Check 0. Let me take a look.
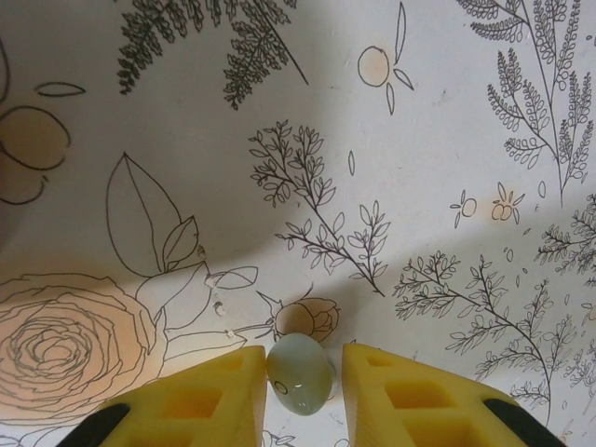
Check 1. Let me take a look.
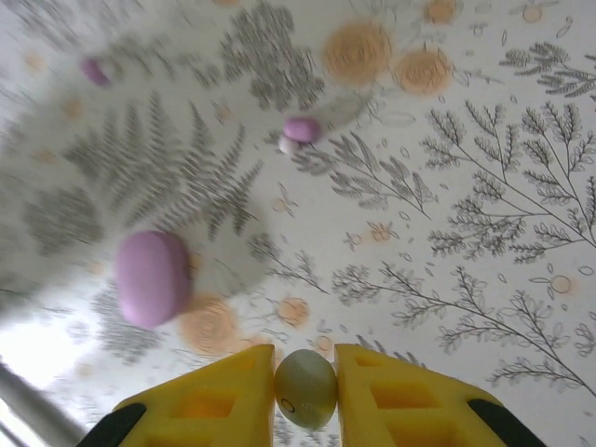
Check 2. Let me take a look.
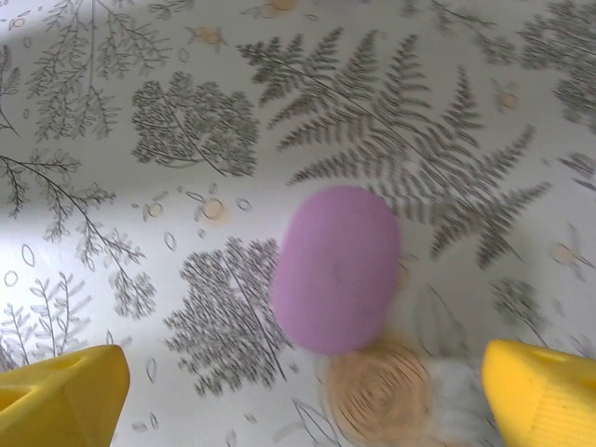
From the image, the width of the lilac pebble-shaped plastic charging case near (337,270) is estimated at 4.1 centimetres.
